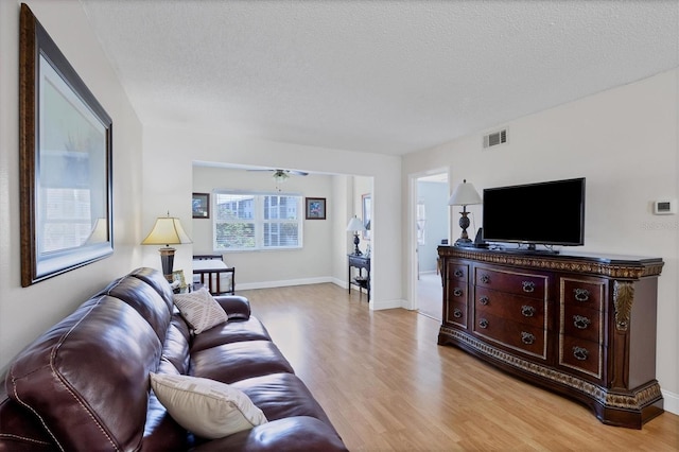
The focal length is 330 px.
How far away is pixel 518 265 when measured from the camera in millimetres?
2789

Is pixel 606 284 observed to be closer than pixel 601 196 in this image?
Yes

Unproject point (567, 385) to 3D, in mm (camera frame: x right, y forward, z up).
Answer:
(1680, 2438, -1179)

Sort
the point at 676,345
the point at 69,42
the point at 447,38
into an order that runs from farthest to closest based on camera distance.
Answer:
the point at 676,345
the point at 447,38
the point at 69,42

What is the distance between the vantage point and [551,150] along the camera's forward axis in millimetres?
3080

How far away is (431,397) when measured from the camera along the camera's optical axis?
2.47 m

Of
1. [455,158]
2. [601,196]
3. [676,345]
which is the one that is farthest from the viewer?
[455,158]

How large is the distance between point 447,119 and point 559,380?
2504 millimetres

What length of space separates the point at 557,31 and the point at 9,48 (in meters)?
2.47

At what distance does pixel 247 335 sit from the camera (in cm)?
237

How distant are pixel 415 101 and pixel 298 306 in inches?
140

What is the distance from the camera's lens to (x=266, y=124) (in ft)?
11.8

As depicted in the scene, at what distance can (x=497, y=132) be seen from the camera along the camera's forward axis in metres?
3.59

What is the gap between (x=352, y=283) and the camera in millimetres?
6320

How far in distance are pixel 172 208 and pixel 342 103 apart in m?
2.27

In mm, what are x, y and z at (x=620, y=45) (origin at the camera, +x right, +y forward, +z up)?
(1697, 1997, 1094)

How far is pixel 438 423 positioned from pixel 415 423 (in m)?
0.15

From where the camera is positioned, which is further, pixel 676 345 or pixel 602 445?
pixel 676 345

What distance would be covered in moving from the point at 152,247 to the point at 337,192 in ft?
13.4

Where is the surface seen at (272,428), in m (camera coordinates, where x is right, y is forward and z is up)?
(-0.22, 1.08, -0.66)

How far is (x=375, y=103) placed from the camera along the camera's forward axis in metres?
3.00

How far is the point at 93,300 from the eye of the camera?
1.43 m

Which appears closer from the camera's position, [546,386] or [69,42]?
[69,42]
